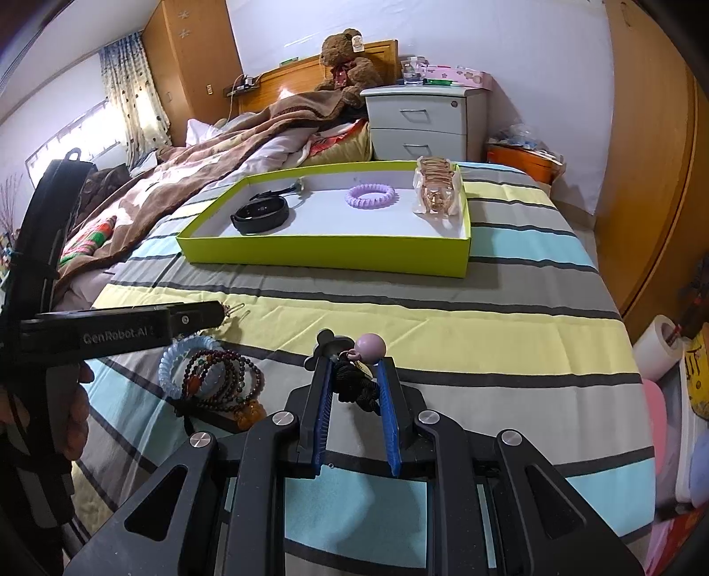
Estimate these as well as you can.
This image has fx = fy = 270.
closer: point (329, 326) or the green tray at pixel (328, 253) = point (329, 326)
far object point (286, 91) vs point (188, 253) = point (286, 91)
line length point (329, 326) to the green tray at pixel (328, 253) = 0.06 m
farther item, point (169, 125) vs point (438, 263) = point (169, 125)
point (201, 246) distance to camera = 0.23 m
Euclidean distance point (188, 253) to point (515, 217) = 0.34 m
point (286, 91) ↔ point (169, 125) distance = 1.35 m
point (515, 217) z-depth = 0.23 m
